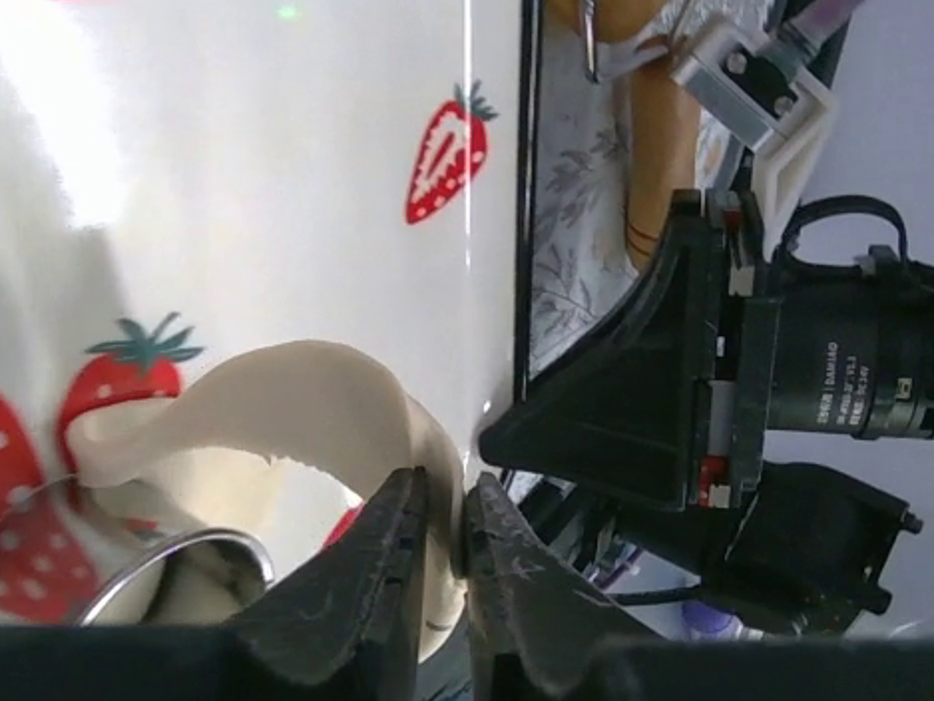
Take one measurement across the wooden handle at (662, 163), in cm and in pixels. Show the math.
Actual size ≈ 2.6 cm
Endpoints: (630, 163), (694, 164)
Size in pixels = sqrt((694 - 630)^2 + (164 - 163)^2) = 64 px
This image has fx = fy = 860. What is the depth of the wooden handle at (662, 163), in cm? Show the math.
Distance from the camera = focal length * actual size / size in pixels = 860 * 2.6 / 64 = 34.9 cm
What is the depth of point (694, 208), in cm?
29.1
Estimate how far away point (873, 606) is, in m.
0.409
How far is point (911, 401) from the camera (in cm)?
27.0
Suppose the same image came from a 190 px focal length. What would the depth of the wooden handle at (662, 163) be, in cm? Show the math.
Distance from the camera = focal length * actual size / size in pixels = 190 * 2.6 / 64 = 7.7 cm
